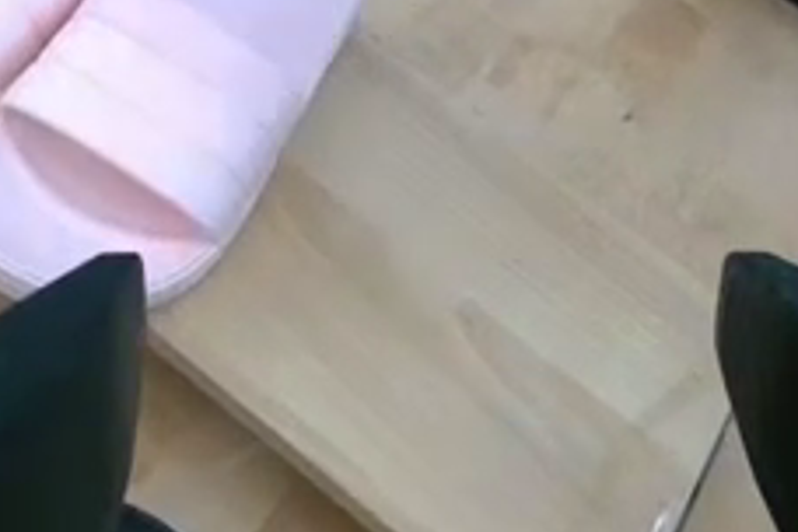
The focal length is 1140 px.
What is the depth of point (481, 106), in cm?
63.6
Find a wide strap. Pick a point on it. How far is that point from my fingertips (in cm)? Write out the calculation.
Where the fingertips would meet: pixel (447, 314), depth ~ 11.0 cm
Wide strap: pixel (148, 85), depth ~ 43.0 cm
Forward = object depth - fingertip depth = 43.0 - 11.0 = 32.0 cm
Right of the fingertips ~ -8.3 cm
Down from the fingertips ~ -3.1 cm
Distance = sqrt(forward**2 + right**2 + down**2) = sqrt(32.0**2 + (-8.3)**2 + (-3.1)**2) = 33.2 cm
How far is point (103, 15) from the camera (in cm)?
44.3
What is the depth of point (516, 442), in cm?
44.5
